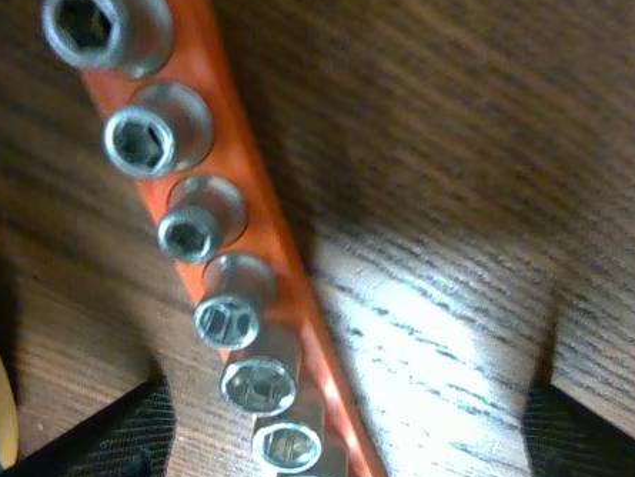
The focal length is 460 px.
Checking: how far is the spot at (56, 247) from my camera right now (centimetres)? 8.7 cm
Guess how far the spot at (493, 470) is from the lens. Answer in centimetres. 10.7 cm
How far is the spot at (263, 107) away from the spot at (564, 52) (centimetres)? 4.7 cm
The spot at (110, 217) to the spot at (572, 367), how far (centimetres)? 9.6 cm
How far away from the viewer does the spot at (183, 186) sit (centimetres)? 6.7 cm
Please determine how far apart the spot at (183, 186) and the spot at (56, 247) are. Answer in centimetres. 3.6 cm
